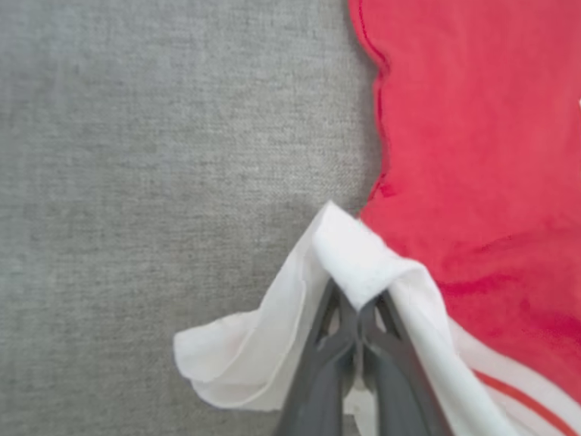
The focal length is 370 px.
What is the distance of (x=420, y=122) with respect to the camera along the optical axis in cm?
11.8

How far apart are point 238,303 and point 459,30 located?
0.388ft

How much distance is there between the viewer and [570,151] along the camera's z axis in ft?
0.408

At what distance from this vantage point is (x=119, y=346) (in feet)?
0.342

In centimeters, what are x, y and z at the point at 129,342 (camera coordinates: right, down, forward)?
(-4.1, 3.3, 10.4)

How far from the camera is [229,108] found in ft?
0.377

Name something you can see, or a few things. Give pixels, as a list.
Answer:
- bunched white sleeve (239,352)

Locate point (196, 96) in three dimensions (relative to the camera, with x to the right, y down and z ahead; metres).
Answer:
(-0.027, -0.035, 0.115)

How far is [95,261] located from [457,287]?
0.102 metres

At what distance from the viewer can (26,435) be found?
10.1cm

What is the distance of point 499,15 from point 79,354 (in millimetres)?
173

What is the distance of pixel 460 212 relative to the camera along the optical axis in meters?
0.115

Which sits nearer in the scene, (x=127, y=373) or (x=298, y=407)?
(x=298, y=407)

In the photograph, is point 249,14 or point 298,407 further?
point 249,14

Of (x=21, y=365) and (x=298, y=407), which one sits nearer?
(x=298, y=407)

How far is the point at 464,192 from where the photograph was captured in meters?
0.116

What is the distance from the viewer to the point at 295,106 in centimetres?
11.7

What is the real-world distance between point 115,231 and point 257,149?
0.144 ft
